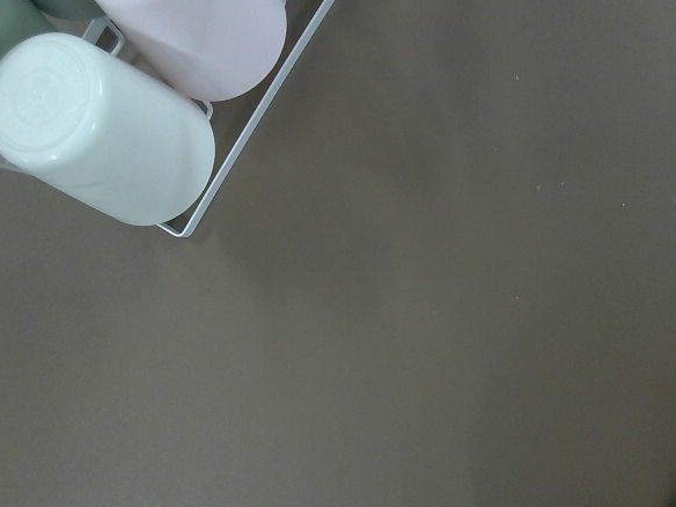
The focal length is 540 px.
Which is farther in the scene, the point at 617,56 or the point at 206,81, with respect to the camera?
the point at 617,56

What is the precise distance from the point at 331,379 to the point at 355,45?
0.23 metres

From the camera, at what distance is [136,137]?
0.25m

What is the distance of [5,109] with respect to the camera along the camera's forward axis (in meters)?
0.23

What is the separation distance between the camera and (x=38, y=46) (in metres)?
0.23

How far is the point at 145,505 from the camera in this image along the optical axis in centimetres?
37.8

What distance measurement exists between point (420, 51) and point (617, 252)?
19.2cm

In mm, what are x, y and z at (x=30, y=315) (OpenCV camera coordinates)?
(-221, 45, 389)

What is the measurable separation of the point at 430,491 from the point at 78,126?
1.006ft

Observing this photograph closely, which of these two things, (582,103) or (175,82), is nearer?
(175,82)

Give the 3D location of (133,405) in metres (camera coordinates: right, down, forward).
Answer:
(-0.144, 0.108, 0.381)

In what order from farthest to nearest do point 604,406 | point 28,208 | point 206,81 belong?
point 28,208, point 604,406, point 206,81

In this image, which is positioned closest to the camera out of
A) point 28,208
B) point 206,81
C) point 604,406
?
point 206,81

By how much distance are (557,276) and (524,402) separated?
0.09 meters

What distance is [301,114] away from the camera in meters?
0.38

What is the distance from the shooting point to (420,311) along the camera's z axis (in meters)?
0.37

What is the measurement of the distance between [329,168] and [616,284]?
0.688 feet

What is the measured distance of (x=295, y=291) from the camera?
0.38 m

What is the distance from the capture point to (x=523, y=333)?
36.3 centimetres

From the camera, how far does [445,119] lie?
1.220 feet

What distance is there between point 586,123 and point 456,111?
0.09 m

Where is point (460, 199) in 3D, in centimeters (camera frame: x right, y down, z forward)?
(8.4, -3.7, 36.9)

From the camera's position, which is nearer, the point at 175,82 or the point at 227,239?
the point at 175,82
